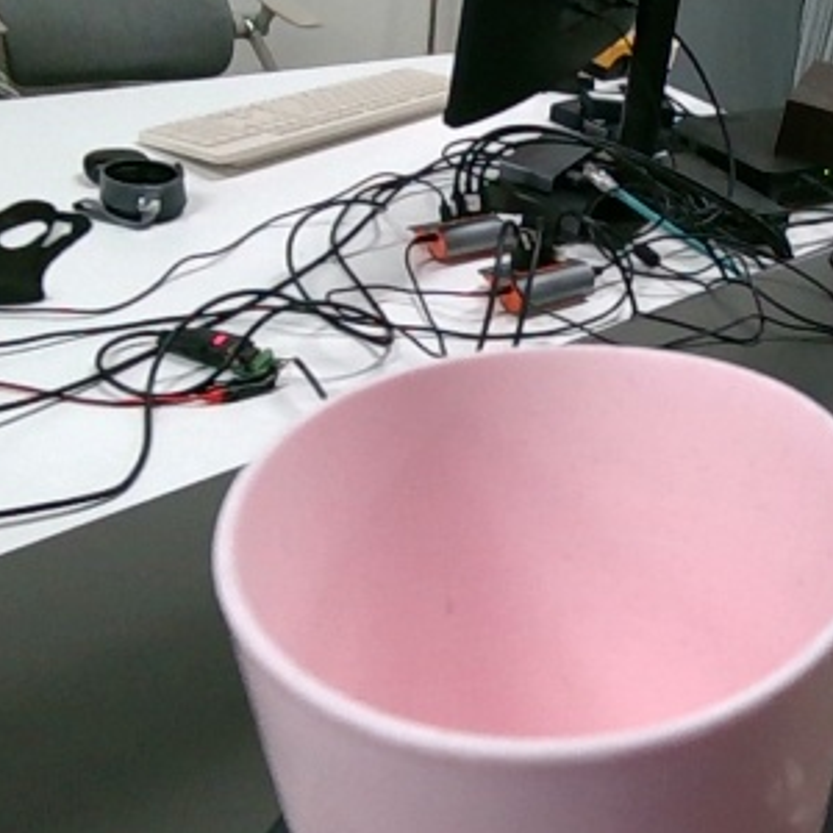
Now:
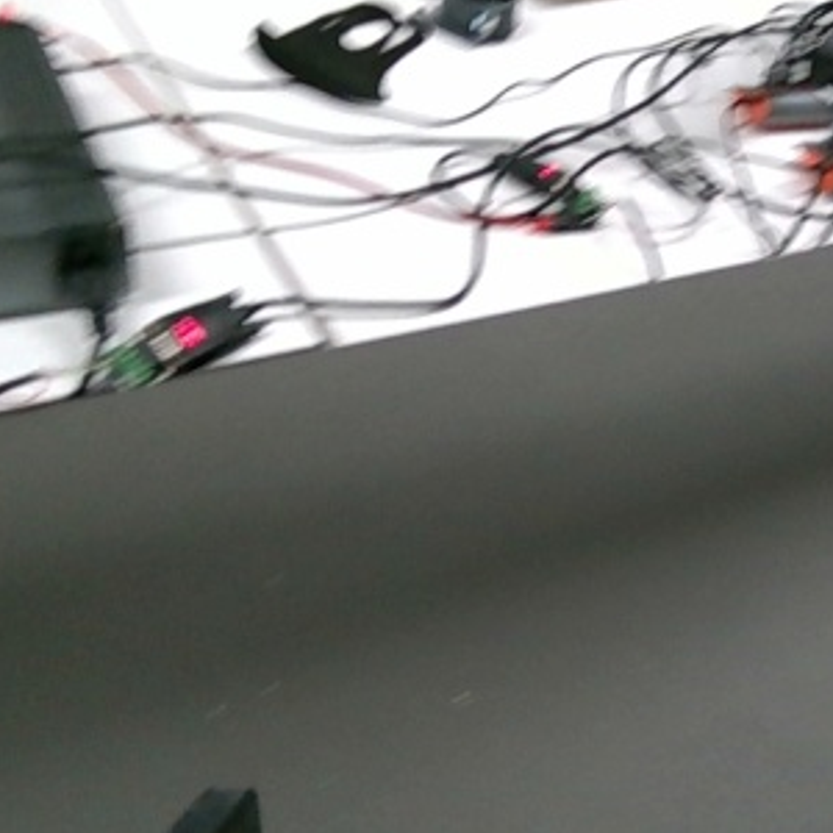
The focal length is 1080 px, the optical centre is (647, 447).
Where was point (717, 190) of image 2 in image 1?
[400, 329]
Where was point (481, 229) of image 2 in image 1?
[150, 409]
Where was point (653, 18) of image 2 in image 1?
[329, 173]
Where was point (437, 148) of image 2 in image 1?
[99, 337]
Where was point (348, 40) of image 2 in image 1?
[2, 243]
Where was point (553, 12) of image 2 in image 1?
[227, 182]
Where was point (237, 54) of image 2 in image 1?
out of view
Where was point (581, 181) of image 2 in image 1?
[254, 344]
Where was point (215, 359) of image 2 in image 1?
out of view
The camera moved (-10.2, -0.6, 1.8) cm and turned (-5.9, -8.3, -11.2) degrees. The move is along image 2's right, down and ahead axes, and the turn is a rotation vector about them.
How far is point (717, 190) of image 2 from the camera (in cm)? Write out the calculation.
In image 1: (400, 329)
Lens distortion: small
Without the rotation = (400, 329) rotated by (5.9, 8.3, 11.2) degrees = (595, 188)
Parallax in x = 595 - 717 = -122 px
Pixels from centre = 595 - 647 = -52 px
Depth = (focal length * move right - pixels from centre * move ahead) / parallax = (1080 * (-10.2) - (-52) * 1.8) / (-122) = (-11016 - (-93.6)) / (-122) = -10922.4 / (-122) = 89.5 cm
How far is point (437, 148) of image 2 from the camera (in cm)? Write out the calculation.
In image 1: (99, 337)
Lens distortion: small
Without the rotation = (99, 337) rotated by (5.9, 8.3, 11.2) degrees = (314, 147)
Parallax in x = 314 - 437 = -123 px
Pixels from centre = 314 - 647 = -333 px
Depth = (focal length * move right - pixels from centre * move ahead) / parallax = (1080 * (-10.2) - (-333) * 1.8) / (-123) = (-11016 - (-599.4)) / (-123) = -10416.6 / (-123) = 84.7 cm
